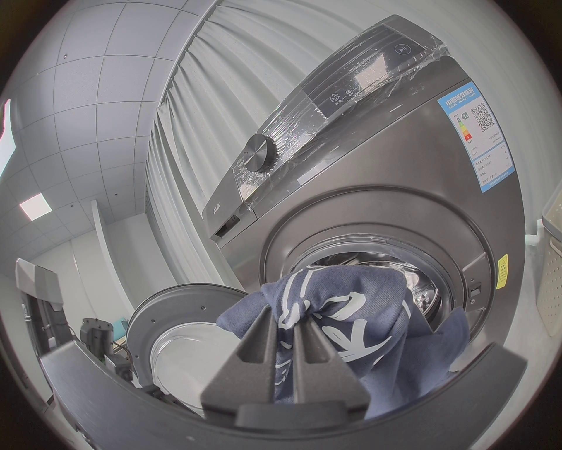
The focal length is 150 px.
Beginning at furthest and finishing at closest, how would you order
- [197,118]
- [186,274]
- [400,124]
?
[186,274]
[197,118]
[400,124]

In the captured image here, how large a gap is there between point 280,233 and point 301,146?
15.1 cm

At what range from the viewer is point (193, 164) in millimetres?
1176

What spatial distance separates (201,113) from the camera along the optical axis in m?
0.969

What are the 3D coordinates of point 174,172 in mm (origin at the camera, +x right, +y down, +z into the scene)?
(-1052, -506, 1251)

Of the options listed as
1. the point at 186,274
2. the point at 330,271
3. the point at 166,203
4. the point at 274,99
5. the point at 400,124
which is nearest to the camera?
the point at 330,271

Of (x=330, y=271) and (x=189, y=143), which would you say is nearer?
(x=330, y=271)

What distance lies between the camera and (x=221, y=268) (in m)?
1.220

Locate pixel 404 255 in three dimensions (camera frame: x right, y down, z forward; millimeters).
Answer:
(157, 40, 160)

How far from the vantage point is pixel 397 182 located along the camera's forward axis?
0.463ft

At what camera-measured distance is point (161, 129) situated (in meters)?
1.314

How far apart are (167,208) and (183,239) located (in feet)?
1.551

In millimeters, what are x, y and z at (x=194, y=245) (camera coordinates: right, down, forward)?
(-820, 197, 1305)

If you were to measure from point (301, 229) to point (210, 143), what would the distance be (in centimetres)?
113.9

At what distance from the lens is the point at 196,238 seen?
124.0cm

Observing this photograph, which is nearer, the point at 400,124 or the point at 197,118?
the point at 400,124

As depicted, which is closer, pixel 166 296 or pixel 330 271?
pixel 330 271

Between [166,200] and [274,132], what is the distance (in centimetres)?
184.4

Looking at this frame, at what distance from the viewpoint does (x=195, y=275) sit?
5.251 ft

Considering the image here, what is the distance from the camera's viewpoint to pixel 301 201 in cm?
21.6

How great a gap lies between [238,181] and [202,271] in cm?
143.7

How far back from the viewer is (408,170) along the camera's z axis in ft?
0.423

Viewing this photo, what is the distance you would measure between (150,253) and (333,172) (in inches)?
171.11
